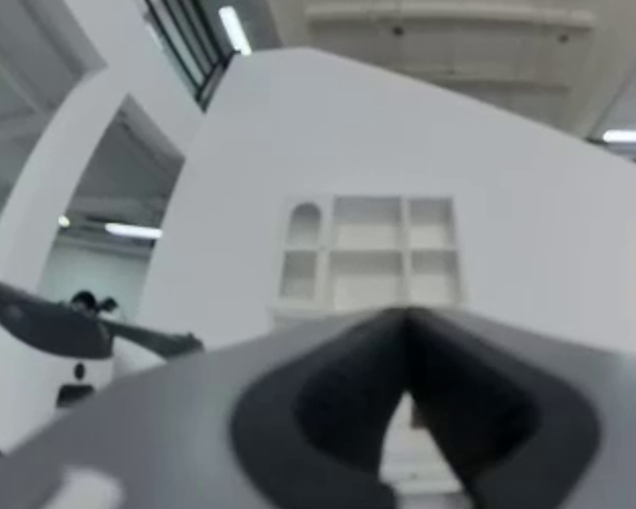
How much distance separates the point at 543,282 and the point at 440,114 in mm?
1399

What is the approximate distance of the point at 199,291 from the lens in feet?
6.52

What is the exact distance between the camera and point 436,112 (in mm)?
1979

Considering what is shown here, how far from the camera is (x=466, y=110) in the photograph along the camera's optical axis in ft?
6.33

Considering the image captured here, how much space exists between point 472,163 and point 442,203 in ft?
1.64

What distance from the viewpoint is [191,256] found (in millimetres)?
2078

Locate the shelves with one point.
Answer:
[369,246]

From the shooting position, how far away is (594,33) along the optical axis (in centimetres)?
311.5

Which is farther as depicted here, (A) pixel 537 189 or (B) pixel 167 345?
(A) pixel 537 189

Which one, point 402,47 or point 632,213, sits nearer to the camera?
point 632,213

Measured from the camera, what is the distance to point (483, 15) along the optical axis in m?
3.47

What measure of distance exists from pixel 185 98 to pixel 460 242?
7.415 feet

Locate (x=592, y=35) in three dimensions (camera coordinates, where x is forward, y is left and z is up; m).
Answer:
(3.166, -5.064, 3.857)

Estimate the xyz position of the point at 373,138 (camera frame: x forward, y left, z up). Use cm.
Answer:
(202.7, -37.5, 80.7)

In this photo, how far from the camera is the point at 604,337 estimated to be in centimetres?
130.8

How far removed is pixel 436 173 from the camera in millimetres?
1836

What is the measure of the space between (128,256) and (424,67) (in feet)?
20.58

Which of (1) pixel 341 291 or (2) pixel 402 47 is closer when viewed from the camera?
(1) pixel 341 291
